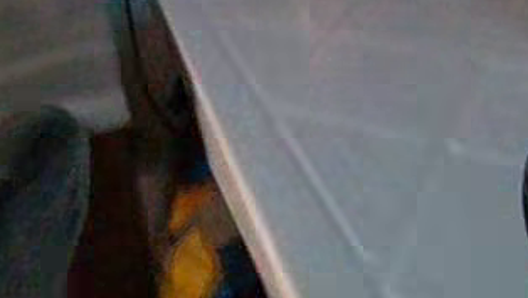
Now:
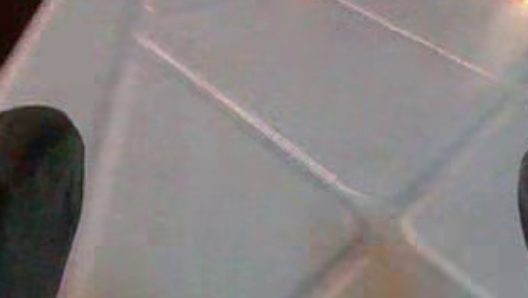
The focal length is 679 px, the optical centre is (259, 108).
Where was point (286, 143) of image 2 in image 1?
out of view
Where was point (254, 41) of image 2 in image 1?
[471, 261]
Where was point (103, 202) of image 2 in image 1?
out of view
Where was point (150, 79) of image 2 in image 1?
out of view
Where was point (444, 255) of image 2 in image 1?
out of view
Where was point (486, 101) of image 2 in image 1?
out of view
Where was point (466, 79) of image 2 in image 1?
out of view
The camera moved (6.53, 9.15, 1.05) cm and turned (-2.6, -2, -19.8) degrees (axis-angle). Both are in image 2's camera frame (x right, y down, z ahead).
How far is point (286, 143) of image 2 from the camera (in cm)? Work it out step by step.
In image 1: out of view, so can't triangulate
Depth ≈ 18.0 cm
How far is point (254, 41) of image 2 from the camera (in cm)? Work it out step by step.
In image 1: (471, 261)
Lens distortion: small
Without the rotation = (471, 261) rotated by (2.6, 2, 19.8) degrees = (435, 297)
Shift in y = 297 − 41 = 256 px
Pixels from centre = 297 − 108 = 189 px
Depth = (focal length × move down − pixels from centre × move ahead) ÷ shift = (679 × 9.15 − 189 × 1.05) ÷ 256 = (6212.85 − 198.45) ÷ 256 = 6014.4 ÷ 256 = 23.5 cm
